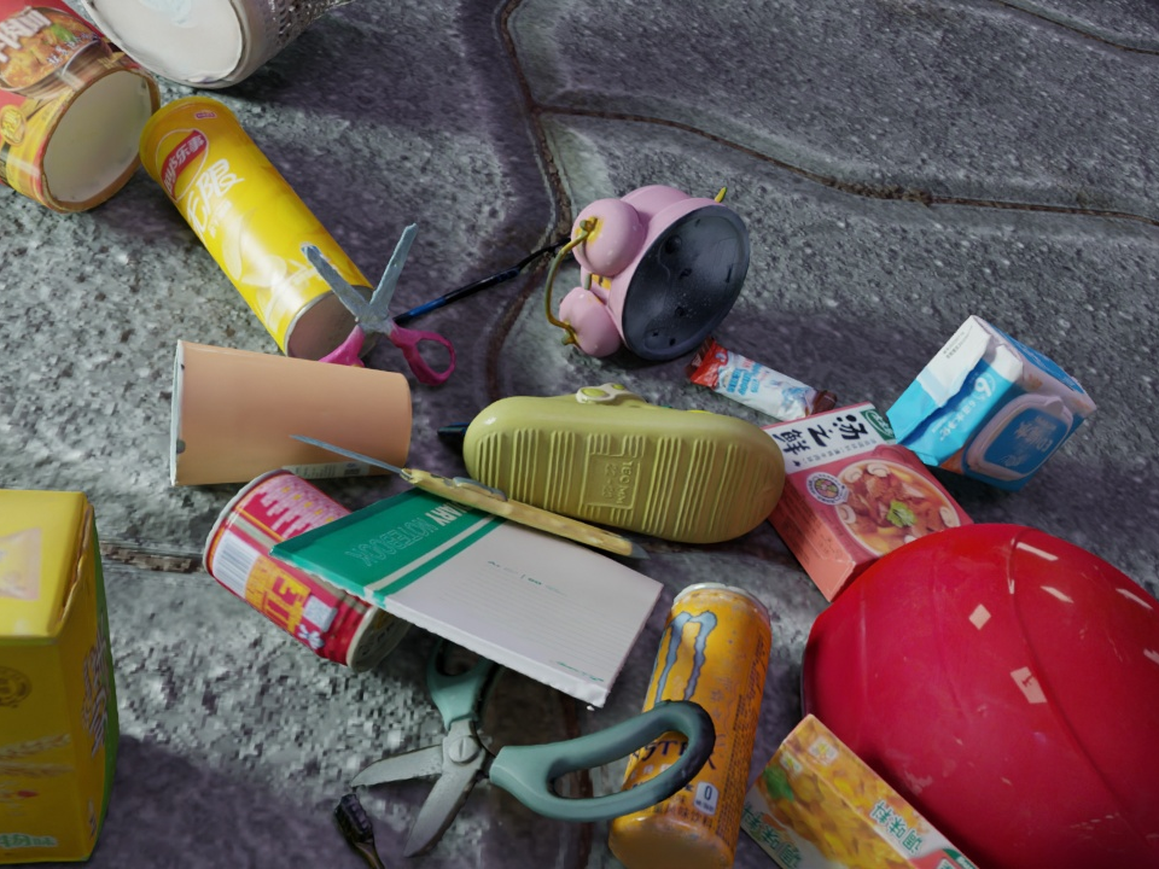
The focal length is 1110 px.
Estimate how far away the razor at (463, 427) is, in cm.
69.9
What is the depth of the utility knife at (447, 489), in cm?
61.3
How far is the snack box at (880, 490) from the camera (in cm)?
71.0
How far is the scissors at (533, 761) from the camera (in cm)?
52.5
